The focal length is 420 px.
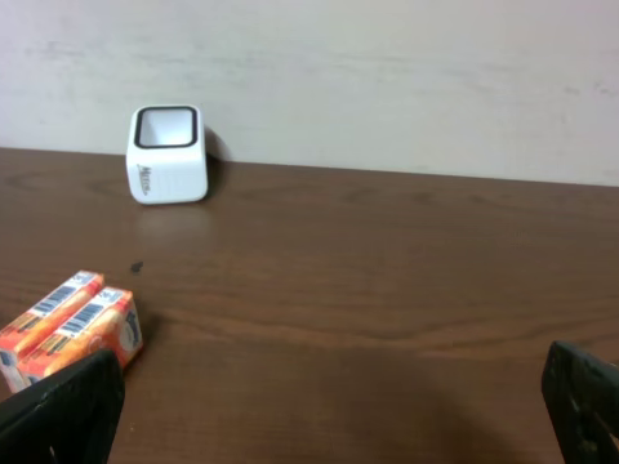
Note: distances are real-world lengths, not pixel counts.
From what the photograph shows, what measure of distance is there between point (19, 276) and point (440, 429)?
0.38m

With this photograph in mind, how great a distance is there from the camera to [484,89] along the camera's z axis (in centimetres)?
54.3

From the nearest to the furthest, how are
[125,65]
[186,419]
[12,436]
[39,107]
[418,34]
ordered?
[12,436] < [186,419] < [418,34] < [125,65] < [39,107]

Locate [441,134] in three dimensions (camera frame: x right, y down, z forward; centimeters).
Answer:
(18.6, -13.7, 57.9)

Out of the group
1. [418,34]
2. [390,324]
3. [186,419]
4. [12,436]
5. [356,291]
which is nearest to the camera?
[12,436]

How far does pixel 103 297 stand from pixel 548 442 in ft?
1.00

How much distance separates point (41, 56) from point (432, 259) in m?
0.58

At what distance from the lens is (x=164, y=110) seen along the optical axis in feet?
1.77

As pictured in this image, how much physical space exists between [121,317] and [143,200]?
0.25m

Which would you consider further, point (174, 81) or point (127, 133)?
point (127, 133)

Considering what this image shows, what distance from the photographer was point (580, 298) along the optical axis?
1.230ft

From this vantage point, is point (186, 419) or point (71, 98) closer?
point (186, 419)

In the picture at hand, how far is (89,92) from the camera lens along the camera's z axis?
60.0 cm

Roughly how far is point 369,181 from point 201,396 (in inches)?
15.09

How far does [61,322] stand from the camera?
0.880 ft

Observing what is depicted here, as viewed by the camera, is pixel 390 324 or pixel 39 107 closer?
pixel 390 324

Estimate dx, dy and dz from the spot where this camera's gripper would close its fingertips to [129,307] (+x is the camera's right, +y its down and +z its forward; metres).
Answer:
(-0.125, 0.017, 0.193)

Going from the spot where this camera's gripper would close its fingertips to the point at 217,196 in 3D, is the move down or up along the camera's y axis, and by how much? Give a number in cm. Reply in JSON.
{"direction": "up", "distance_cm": 7.9}

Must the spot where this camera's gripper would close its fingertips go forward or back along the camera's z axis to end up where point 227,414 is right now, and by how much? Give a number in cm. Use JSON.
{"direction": "forward", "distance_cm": 17.6}

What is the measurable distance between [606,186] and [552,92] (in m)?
0.17

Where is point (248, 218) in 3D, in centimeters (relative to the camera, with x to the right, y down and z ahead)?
(-7.0, -1.6, 48.5)

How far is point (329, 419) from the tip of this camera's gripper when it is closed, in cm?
19.4

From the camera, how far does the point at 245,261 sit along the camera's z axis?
0.41 metres

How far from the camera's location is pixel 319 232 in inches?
18.25

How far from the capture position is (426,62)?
0.53m

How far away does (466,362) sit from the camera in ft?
1.01

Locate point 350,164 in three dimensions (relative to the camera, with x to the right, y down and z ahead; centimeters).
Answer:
(6.0, -10.0, 61.6)
